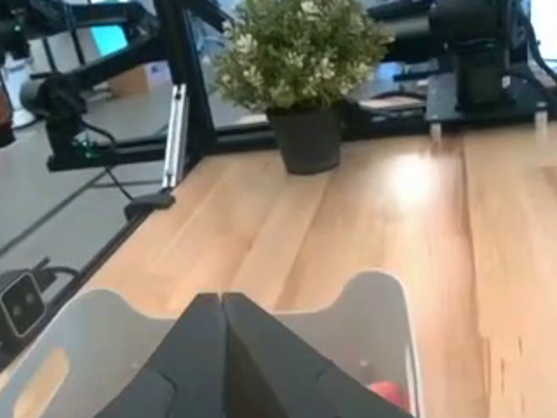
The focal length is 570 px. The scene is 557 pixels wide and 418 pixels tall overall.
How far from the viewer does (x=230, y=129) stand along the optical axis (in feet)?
2.660

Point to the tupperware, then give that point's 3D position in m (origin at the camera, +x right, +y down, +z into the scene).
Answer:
(371,331), at (0.048, 0.066, 0.317)

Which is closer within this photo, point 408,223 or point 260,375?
point 260,375

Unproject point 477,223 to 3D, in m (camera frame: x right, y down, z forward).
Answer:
(0.162, 0.012, 0.508)

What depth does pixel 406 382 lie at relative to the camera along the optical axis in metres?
0.289

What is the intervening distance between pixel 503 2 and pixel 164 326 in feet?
1.720

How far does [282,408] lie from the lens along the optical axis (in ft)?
0.214

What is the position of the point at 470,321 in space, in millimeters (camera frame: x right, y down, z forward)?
(121, 73, 392)

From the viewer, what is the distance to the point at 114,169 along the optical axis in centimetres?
87.5

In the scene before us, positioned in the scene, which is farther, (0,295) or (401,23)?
(401,23)

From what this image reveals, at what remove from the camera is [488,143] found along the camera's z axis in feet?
2.185

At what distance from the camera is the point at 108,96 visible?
0.918 metres

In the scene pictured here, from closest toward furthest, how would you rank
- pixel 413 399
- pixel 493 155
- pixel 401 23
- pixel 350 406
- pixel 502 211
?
pixel 350 406
pixel 413 399
pixel 502 211
pixel 493 155
pixel 401 23

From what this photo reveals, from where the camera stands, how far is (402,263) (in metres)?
0.468

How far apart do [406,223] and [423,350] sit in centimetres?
17.3

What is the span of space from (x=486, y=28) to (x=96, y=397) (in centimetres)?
56.8

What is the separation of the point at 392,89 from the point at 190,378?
888 millimetres

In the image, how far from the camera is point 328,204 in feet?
1.949
